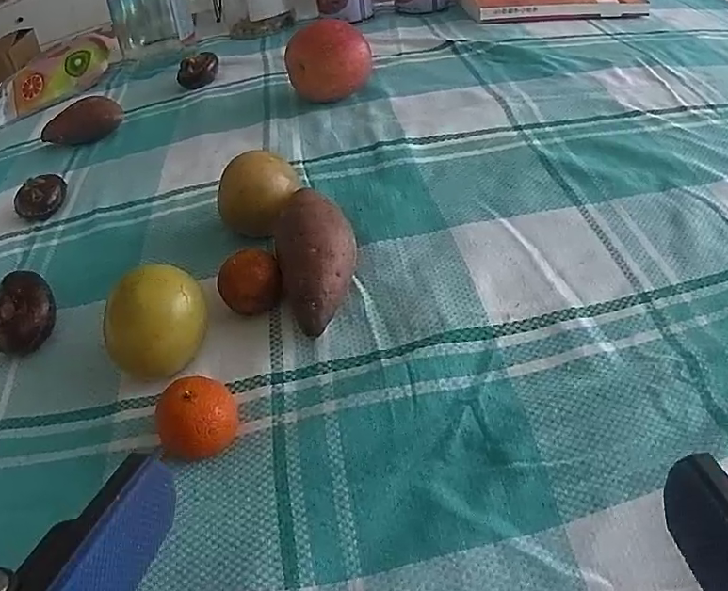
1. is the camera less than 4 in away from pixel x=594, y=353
Nope
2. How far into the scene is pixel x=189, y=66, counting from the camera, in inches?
19.8 in
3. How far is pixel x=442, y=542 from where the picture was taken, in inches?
7.4 in
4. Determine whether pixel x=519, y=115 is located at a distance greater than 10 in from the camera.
Yep
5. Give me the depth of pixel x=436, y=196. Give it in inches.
13.3 in
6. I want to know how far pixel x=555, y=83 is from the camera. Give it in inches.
16.8 in
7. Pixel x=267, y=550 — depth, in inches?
7.6 in
